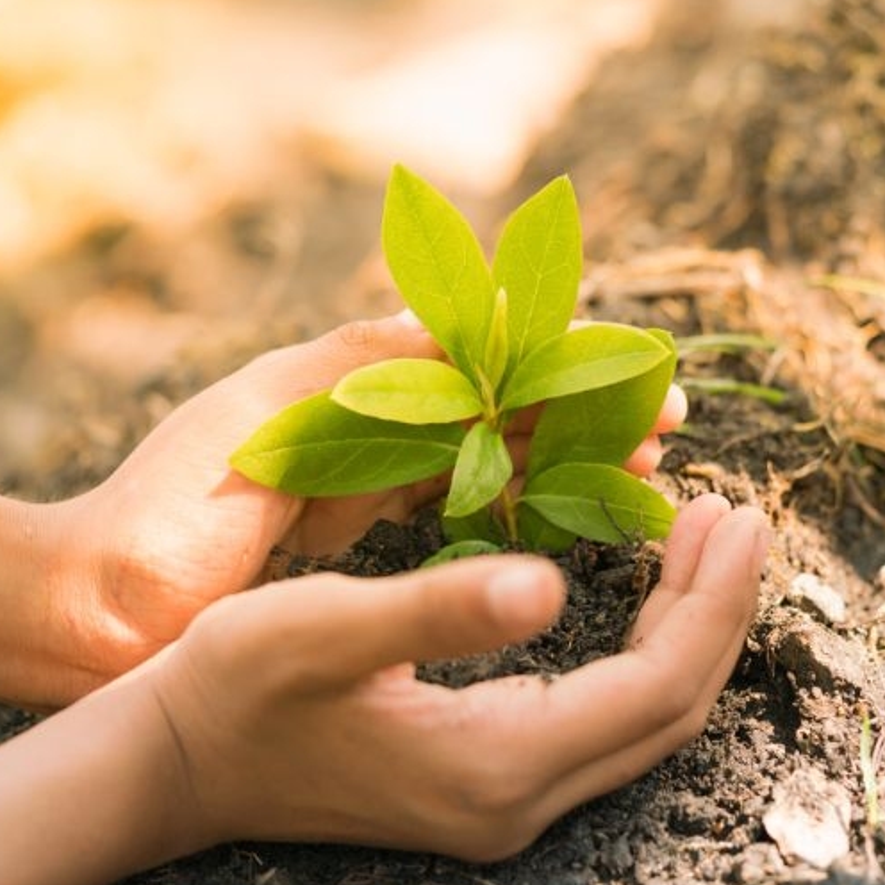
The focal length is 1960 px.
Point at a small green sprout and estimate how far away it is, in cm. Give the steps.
Position in the image: (487, 388)
Edges: (256, 430), (666, 388)
Size in pixels = √((666 − 256)² + (430 − 388)²) = 412 px
Actual size ≈ 9.4 cm
Depth = focal length × actual size / size in pixels = 1960 × 9.4 / 412 = 44.7 cm
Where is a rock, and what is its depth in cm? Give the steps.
Position in the image: (810, 819)
Edges: (800, 771), (819, 869)
Size in pixels = √((819 − 800)² + (869 − 771)²) = 100 px
Actual size ≈ 2.2 cm
Depth = focal length × actual size / size in pixels = 1960 × 2.2 / 100 = 43.1 cm
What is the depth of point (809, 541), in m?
0.514
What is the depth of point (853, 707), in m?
0.448
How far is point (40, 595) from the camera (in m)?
0.459
